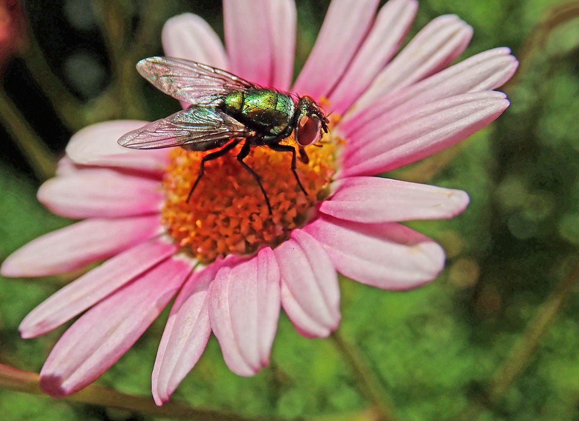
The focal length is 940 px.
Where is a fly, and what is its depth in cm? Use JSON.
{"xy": [225, 115], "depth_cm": 5.0}
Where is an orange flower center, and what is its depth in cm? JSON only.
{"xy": [241, 198], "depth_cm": 5.2}
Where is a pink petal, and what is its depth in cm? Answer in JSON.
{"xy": [437, 87], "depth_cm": 4.7}
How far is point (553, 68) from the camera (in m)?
0.067
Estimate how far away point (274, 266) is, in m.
0.046
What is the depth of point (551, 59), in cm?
6.7
